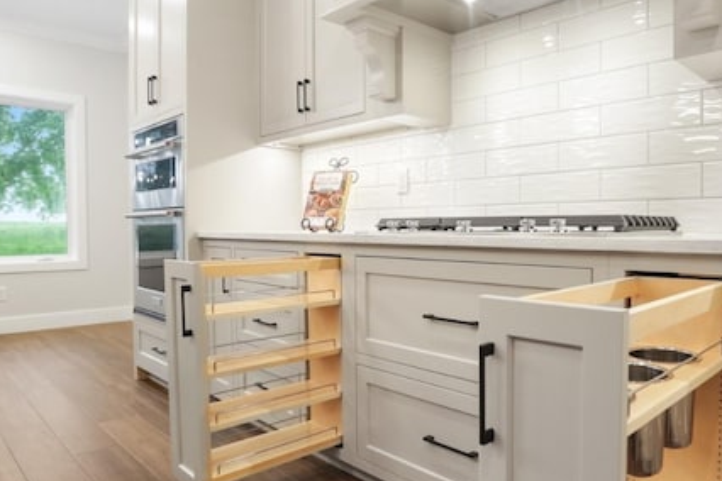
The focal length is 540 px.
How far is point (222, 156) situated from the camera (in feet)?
9.33

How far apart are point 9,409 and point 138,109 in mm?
1717

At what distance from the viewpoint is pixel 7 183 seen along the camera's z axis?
16.0 feet

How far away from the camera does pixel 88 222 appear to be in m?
5.09

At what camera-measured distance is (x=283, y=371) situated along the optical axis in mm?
2200

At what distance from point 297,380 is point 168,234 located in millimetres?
1231

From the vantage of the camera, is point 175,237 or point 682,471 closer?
point 682,471

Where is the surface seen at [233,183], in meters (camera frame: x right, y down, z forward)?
(-0.66, -0.31, 2.89)

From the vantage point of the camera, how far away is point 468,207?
2.19 meters

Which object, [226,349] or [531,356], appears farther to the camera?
[226,349]

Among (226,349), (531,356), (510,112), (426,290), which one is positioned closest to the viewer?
(531,356)

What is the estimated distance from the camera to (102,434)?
2482 millimetres

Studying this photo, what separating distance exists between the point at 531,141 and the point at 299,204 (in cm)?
153

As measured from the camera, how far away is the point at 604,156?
174 centimetres

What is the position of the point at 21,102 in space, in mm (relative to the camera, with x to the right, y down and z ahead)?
(-2919, -1208, 4855)

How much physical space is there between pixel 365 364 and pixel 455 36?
1395 millimetres

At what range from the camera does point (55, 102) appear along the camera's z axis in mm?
4927

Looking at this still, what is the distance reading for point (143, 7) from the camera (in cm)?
316

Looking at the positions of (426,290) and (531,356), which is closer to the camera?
(531,356)

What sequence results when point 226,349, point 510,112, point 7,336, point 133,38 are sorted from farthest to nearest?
point 7,336
point 133,38
point 226,349
point 510,112

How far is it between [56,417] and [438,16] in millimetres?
2535

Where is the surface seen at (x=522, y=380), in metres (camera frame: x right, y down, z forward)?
(0.23, 0.19, 0.74)

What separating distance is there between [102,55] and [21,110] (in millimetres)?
845
